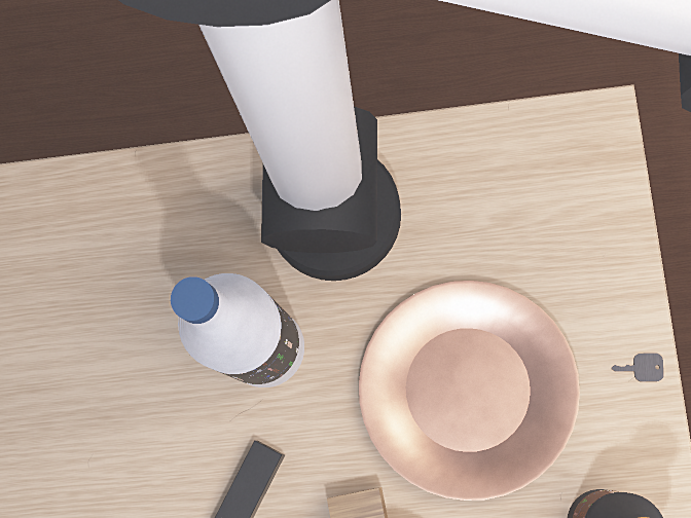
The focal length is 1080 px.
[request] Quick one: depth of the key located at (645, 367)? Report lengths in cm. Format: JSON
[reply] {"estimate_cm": 98.3}
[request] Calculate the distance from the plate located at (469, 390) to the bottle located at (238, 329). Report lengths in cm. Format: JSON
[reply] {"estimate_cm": 28.3}
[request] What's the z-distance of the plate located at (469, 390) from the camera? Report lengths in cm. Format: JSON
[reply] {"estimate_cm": 99.2}
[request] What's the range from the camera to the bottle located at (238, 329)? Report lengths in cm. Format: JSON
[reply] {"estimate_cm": 79.6}
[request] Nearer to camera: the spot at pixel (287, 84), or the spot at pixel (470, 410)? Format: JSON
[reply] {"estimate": "spot at pixel (287, 84)"}
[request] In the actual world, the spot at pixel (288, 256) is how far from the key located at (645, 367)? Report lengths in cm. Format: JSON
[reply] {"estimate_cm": 33.9}
